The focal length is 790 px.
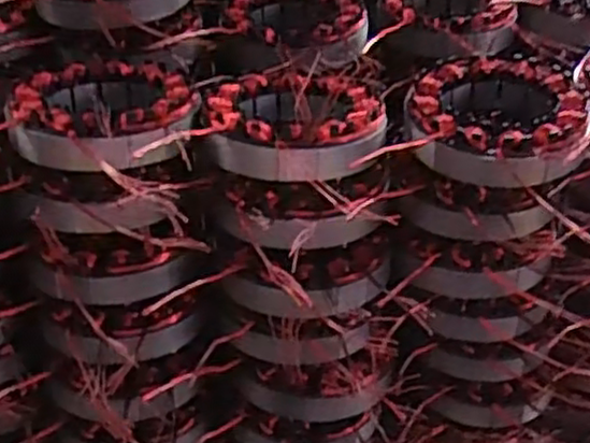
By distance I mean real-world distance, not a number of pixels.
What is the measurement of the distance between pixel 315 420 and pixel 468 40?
239 millimetres

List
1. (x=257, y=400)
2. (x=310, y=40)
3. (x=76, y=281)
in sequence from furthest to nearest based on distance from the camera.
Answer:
(x=310, y=40) > (x=257, y=400) > (x=76, y=281)

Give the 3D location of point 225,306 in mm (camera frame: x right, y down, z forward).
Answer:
(-36, 44, 403)

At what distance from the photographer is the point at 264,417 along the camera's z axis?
415 mm

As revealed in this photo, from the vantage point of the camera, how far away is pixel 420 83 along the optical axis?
39.2 centimetres

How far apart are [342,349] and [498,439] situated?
0.412 feet

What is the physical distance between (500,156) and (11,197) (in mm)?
228

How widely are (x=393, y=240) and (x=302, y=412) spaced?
0.322 feet

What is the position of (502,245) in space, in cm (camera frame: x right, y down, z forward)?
(10.1, 1.2, 38.0)

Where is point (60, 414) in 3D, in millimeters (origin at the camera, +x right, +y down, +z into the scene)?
(-121, 100, 412)

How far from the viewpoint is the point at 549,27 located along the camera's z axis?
1.583 feet

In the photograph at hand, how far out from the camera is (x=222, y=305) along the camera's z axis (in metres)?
0.403

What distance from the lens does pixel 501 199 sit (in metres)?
0.368

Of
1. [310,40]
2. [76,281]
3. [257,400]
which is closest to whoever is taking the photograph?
[76,281]

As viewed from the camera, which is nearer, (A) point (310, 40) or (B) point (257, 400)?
(B) point (257, 400)

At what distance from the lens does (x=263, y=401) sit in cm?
40.4

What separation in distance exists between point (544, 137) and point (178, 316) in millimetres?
196

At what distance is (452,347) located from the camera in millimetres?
427

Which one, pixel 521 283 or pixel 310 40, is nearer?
pixel 521 283

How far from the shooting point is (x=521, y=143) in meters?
0.344

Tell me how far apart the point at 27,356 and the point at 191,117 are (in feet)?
0.495

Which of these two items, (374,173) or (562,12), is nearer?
(374,173)

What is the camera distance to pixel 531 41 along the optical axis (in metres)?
0.466
